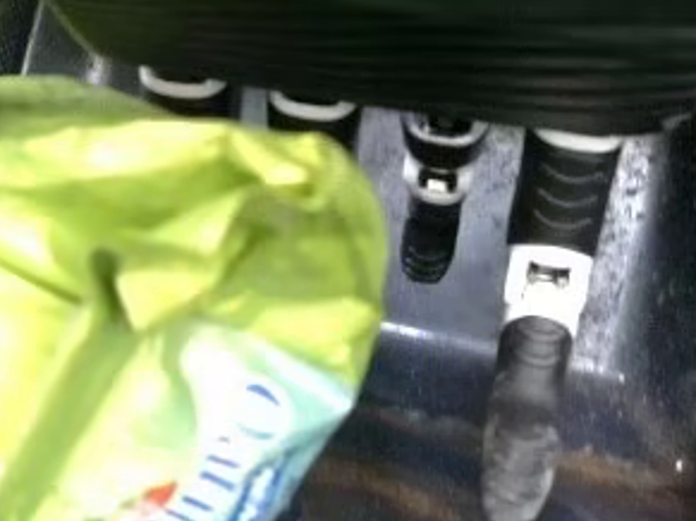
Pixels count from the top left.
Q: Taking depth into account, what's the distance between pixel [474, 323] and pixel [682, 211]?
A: 3.7 inches.
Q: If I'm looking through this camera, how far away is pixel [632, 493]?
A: 10.2 inches.
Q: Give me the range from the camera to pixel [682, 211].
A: 12.8 inches.
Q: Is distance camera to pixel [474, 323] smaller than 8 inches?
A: Nope.
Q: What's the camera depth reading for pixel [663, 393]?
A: 12.5 inches.
